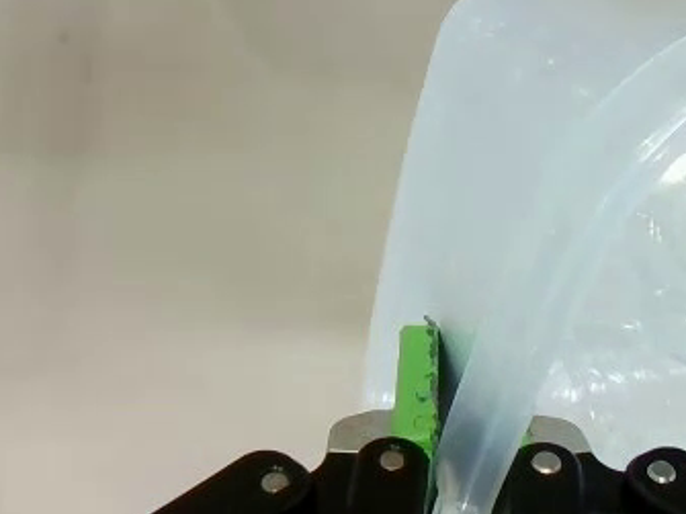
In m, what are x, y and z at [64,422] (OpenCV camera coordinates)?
(-0.151, 0.091, 0.378)

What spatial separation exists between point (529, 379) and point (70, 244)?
27.0 centimetres

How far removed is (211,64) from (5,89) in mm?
92

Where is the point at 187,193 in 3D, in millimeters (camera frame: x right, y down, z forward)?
(-71, -28, 334)

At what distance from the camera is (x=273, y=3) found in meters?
0.302

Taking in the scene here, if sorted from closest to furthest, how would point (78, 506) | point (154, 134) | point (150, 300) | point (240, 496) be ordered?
point (240, 496) → point (154, 134) → point (150, 300) → point (78, 506)

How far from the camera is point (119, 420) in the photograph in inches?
15.16

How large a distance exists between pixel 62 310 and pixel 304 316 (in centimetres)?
12.2

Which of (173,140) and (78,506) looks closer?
(173,140)

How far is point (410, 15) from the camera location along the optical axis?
31.7cm

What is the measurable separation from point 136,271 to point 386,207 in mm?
125

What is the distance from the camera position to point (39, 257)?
33.2 centimetres

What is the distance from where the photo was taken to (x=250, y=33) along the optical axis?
306mm

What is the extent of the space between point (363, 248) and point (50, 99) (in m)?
0.166

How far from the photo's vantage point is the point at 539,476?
10.7 centimetres

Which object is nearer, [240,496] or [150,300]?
[240,496]

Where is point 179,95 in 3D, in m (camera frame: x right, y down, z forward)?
(-0.072, -0.069, 0.312)

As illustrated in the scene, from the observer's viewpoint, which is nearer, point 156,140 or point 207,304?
point 156,140

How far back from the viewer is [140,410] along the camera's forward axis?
38.5 cm

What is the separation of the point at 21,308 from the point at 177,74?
0.139m

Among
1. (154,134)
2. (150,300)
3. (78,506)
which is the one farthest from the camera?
(78,506)

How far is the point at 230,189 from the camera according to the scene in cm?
33.8

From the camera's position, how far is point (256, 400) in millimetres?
398
